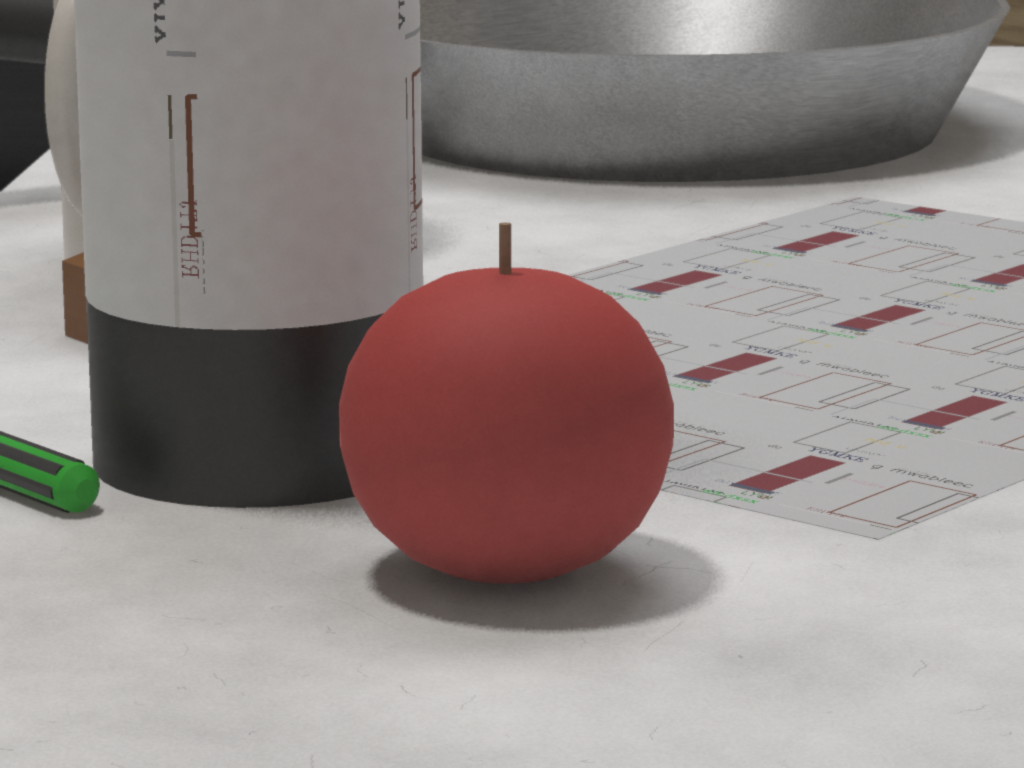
- Would you say pixel <77, 197> or the pan located at <671, 94> is farther from the camera?
- the pan located at <671, 94>
- Would you say pixel <631, 132> sits under 500 millimetres away from the camera?
- no
- Let me know the depth of pixel <729, 41>.
- 1248 millimetres
- Estimate the distance between the camera and pixel <810, 546>.
- 687 millimetres
- What's the camera depth reading for pixel <255, 94>?
- 693 millimetres
